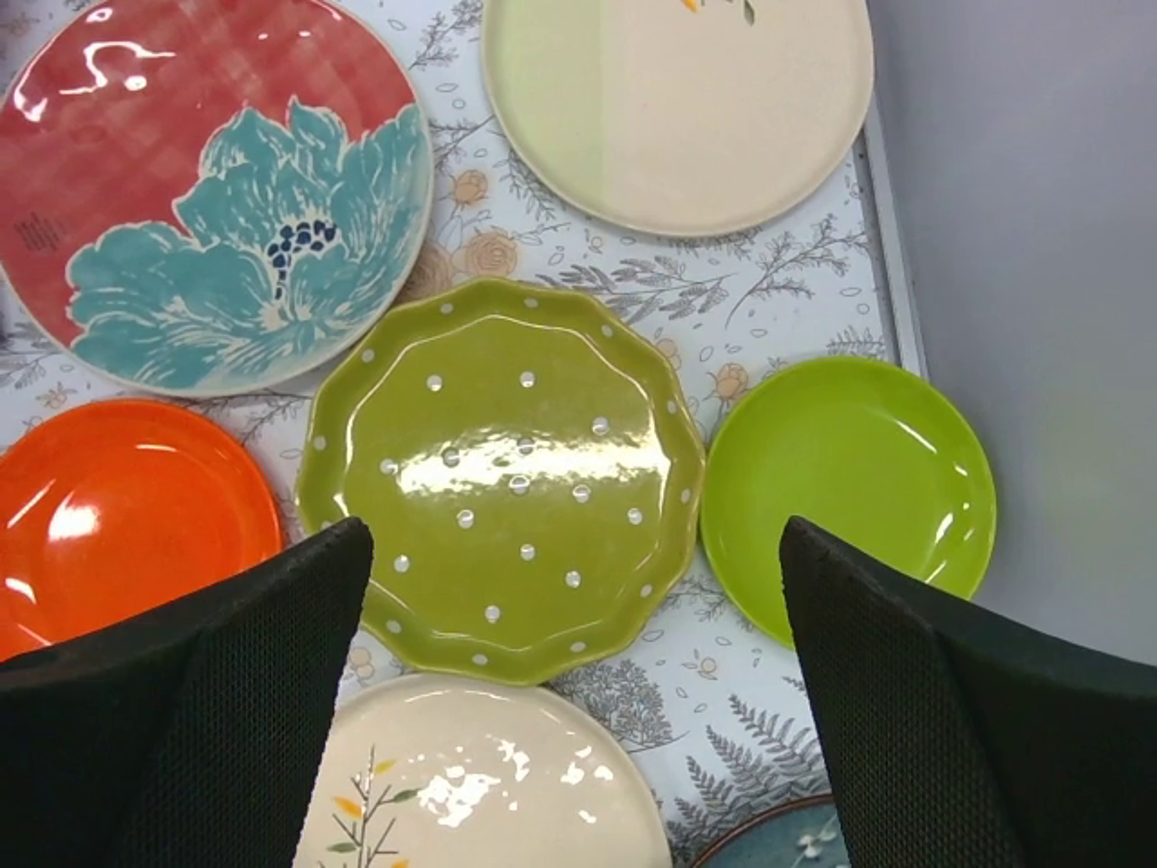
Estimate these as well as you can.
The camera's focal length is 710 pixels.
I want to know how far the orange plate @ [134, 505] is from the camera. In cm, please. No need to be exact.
The depth is 35 centimetres.

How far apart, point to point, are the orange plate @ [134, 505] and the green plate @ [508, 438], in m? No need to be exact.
It's about 0.19 metres.

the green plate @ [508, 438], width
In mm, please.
189 millimetres

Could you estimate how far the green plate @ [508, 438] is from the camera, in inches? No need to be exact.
The depth is 14 inches.

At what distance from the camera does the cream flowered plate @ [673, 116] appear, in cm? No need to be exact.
Roughly 38 centimetres from the viewpoint.

